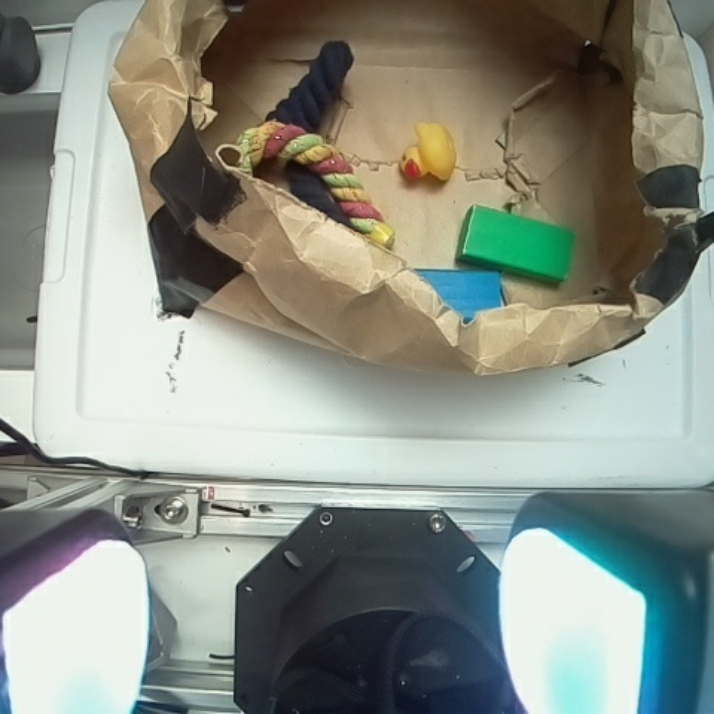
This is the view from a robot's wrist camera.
If the image is split into two equal columns numbered 0 and 1 from the right, which holds the green block at pixel (518, 244), column 0 or column 1?
A. column 1 B. column 0
B. column 0
Moving the green block at pixel (518, 244) which way, right or left, would make it more off-centre in the picture?
A. left B. right
B. right
In a coordinate system for this image where y increases upward, would the duck get a lower y value than the blue block at pixel (463, 286)?
A. no B. yes
A. no
